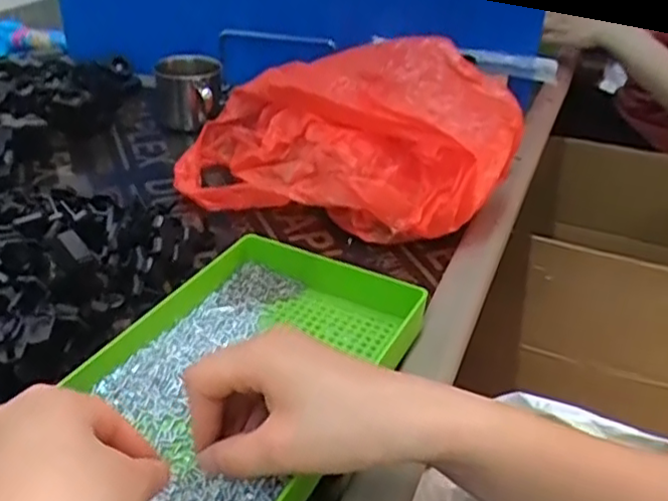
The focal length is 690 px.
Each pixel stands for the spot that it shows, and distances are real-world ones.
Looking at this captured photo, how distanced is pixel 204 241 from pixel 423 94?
8.54 inches

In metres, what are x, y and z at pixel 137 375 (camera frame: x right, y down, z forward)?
(-0.118, 0.075, 0.413)

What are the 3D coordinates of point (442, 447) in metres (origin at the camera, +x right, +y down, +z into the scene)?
(0.048, 0.088, 0.308)

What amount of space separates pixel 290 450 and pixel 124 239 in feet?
0.918

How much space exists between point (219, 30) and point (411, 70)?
0.326 m

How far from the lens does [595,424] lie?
1.903ft

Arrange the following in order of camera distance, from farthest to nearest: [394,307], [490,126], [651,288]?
1. [651,288]
2. [490,126]
3. [394,307]

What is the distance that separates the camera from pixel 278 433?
0.308 meters

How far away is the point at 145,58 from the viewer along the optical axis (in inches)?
34.61

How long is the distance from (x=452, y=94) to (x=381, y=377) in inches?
12.06

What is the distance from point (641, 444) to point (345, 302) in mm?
282

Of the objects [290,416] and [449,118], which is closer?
[290,416]

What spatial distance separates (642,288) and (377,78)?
16.06 inches

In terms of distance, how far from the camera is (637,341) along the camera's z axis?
878 mm

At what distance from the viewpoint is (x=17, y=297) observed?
0.424 metres

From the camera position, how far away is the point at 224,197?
60.1cm

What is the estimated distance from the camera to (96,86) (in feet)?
2.551

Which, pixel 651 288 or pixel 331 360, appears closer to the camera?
pixel 331 360

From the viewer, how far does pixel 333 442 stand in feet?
1.001

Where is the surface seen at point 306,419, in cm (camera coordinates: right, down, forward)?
(-1.2, 7.4, 30.5)

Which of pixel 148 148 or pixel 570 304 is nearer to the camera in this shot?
pixel 148 148

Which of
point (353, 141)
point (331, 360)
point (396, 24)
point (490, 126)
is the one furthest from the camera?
point (396, 24)

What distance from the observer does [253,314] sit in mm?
474
